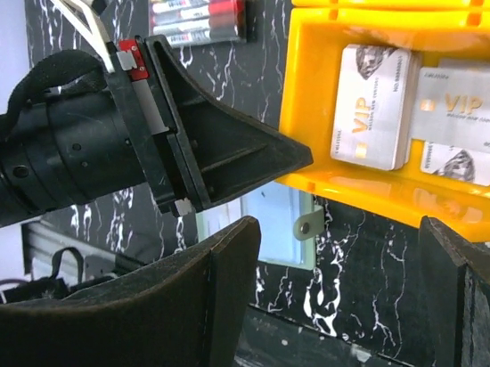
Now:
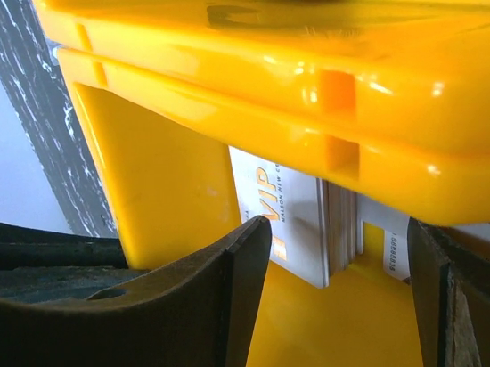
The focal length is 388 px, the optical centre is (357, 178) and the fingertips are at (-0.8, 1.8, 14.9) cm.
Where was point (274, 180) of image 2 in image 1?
[370, 103]
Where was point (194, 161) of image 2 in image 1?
[324, 86]
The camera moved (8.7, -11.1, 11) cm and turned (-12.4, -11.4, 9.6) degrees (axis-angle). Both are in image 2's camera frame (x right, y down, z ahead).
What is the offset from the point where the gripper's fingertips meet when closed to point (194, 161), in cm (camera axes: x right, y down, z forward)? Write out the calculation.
Same point in image 1: (324, 86)
Lens distortion: small
Without the rotation = (324, 86) rotated by (12.4, 11.4, -9.6) degrees = (378, -8)
Parallax in x = 378 - 194 = 184 px
Pixels from centre = 378 - 357 = 21 px
Depth = (focal length * move right - pixels from centre * move ahead) / parallax = (388 * 8.7 - 21 * 11) / 184 = (3375.6 - 231) / 184 = 3144.6 / 184 = 17.1 cm
Right of the camera = (x - centre x) * depth / focal length = (194 - 357) * 17.1 / 388 = -7.2 cm
Down from the camera = (y - centre y) * depth / focal length = (161 - 178) * 17.1 / 388 = -0.7 cm
Offset = (right, down, depth) - fingertips = (-7.2, -0.7, 17.1) - (-0.8, 1.8, 14.9) = (-6.4, -2.5, 2.2) cm
Between the fingers? no
